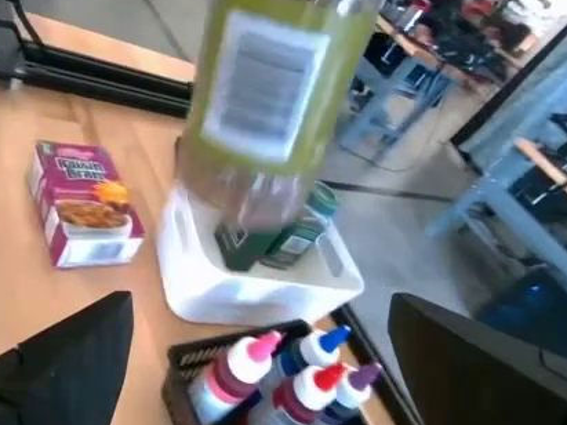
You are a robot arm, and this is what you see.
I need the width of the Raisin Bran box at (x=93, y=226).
Roughly 8.2 centimetres.
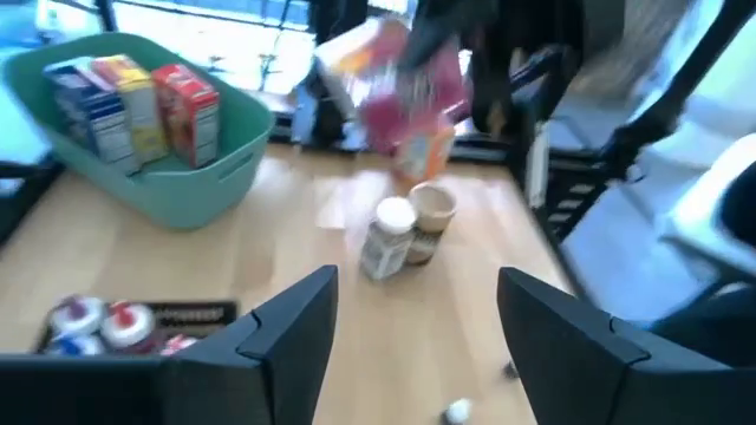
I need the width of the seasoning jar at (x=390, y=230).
Roughly 5.3 centimetres.
